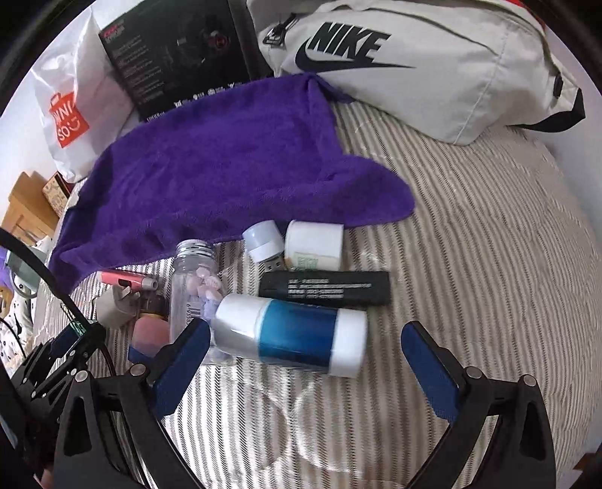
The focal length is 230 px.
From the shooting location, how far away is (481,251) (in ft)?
0.46

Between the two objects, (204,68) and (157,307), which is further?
(204,68)

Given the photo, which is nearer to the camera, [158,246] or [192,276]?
[192,276]

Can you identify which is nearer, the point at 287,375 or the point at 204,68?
the point at 287,375

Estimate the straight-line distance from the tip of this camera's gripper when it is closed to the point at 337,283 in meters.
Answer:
0.03

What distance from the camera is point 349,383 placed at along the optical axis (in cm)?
11.7

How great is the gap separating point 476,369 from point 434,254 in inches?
3.83

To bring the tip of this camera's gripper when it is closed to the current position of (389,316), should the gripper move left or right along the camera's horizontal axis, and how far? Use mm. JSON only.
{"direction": "right", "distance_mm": 50}

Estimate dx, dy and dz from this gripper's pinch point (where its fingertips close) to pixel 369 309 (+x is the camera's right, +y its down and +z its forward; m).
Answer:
(0.038, -0.004, 0.006)

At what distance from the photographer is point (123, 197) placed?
21.5cm

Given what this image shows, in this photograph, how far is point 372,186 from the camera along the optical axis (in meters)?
0.14

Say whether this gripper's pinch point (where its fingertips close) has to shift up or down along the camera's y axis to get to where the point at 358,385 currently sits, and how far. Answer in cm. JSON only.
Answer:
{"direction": "down", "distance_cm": 3.8}

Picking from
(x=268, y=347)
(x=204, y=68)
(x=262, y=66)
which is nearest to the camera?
(x=268, y=347)

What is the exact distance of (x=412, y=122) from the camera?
0.20 metres

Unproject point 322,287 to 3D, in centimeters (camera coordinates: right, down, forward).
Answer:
(1.0, 1.9, 13.5)

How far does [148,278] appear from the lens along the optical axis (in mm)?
156

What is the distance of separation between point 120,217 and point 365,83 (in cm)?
30.7

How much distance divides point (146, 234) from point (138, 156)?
0.20 m

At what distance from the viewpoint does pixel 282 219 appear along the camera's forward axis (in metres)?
0.15

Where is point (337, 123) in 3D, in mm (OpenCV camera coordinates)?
(34, -144, 221)

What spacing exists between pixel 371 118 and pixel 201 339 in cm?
26.0

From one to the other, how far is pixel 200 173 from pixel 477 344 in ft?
0.90

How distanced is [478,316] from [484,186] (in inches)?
5.01

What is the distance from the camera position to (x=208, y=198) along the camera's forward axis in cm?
18.7

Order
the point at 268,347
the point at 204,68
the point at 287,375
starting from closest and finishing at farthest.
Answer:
the point at 268,347 → the point at 287,375 → the point at 204,68

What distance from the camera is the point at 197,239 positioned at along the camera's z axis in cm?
15.5

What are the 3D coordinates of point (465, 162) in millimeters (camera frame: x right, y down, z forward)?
(162, -95, 180)
